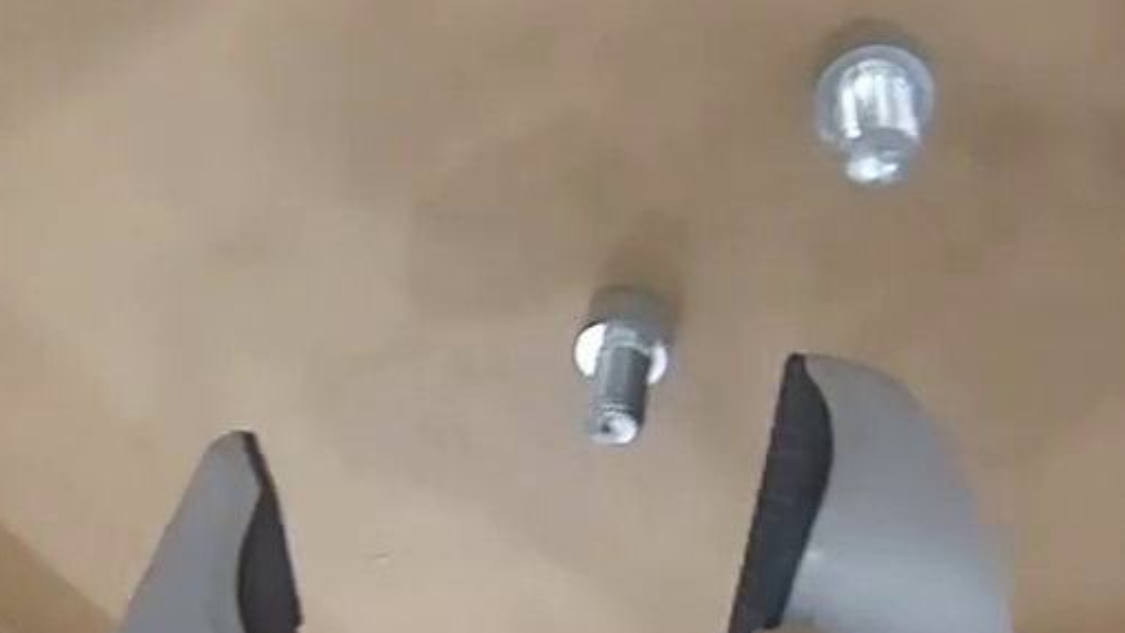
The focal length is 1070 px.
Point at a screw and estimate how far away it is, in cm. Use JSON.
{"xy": [630, 330], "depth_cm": 14.0}
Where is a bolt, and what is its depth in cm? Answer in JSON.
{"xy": [875, 96], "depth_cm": 11.3}
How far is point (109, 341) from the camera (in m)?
0.164
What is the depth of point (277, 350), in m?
0.159
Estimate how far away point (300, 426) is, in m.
0.168
